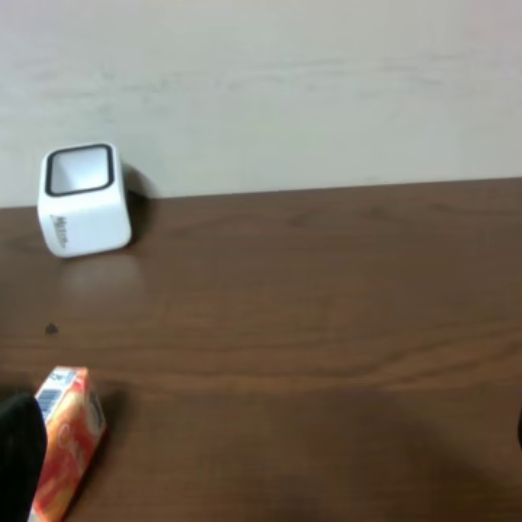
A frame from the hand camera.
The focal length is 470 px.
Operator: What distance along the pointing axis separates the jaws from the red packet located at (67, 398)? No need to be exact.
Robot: 13 cm
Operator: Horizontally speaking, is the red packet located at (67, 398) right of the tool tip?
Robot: no
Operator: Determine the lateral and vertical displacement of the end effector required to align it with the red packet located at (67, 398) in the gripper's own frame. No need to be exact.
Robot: left by 11 cm, down by 10 cm
